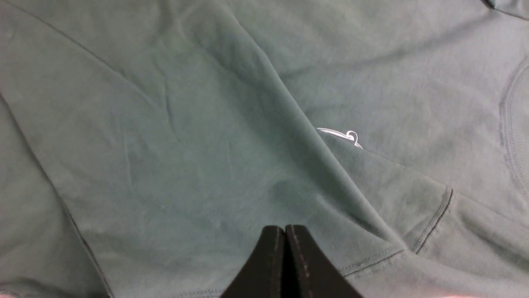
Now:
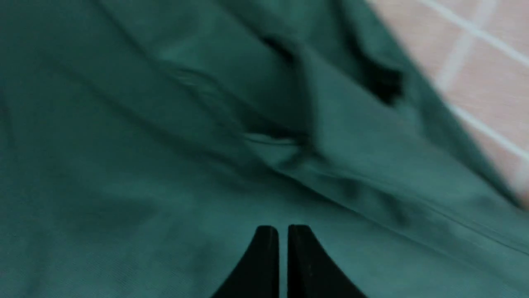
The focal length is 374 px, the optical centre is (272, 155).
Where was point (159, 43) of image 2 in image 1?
out of view
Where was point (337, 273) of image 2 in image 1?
on the gripper
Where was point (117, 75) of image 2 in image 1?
out of view
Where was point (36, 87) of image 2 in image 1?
out of view
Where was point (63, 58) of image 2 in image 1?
out of view
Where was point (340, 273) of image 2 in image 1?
on the gripper
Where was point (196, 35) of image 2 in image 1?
out of view
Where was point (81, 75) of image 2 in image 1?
out of view
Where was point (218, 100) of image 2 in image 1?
out of view
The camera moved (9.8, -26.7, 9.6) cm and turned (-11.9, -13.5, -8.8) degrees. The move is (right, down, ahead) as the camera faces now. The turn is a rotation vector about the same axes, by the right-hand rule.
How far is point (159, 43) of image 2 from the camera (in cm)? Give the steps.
In image 1: out of view, so can't triangulate
Estimated depth ≈ 19.7 cm
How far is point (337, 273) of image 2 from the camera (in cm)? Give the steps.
In image 1: it moves with the camera, so can't triangulate
Estimated depth ≈ 8.6 cm
